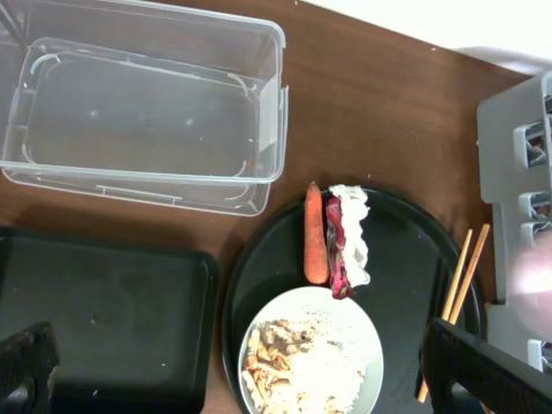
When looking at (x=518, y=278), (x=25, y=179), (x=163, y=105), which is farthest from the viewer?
(x=518, y=278)

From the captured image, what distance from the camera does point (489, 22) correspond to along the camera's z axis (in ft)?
1.863

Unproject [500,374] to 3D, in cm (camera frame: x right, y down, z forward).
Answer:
(4.1, 3.1, 7.2)

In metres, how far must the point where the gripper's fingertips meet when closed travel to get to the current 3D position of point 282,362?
0.383

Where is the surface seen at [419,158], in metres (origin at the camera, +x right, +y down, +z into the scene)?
(0.213, -0.073, 0.580)

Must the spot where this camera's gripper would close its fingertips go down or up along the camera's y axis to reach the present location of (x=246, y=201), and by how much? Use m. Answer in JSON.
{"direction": "up", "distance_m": 0.041}

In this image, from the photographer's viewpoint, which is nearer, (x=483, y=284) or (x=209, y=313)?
(x=209, y=313)

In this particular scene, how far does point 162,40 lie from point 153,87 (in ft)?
0.201

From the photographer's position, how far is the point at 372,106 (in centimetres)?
57.3

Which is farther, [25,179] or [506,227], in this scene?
[506,227]

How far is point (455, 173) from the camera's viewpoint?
0.594m

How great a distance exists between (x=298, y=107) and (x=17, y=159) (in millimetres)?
369

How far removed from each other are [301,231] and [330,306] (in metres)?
0.102

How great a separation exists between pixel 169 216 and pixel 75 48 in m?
0.247

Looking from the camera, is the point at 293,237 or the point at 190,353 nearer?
the point at 190,353

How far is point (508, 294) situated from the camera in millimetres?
536

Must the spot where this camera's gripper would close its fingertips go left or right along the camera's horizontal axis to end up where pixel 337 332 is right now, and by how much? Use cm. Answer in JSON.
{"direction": "right", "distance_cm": 8.7}

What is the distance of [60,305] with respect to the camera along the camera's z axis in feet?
1.335

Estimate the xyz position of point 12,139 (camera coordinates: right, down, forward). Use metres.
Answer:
(-0.313, -0.080, 0.415)

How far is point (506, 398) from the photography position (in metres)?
0.070

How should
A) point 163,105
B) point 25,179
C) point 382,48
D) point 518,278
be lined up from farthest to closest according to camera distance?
1. point 382,48
2. point 518,278
3. point 163,105
4. point 25,179

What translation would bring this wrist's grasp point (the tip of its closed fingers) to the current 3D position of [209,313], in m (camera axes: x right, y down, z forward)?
(-0.071, 0.095, 0.352)

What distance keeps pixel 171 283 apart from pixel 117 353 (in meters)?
0.100

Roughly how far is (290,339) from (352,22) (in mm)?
478

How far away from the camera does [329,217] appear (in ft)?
1.627

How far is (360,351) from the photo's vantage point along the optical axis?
490 millimetres

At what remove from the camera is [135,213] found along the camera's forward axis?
448 mm
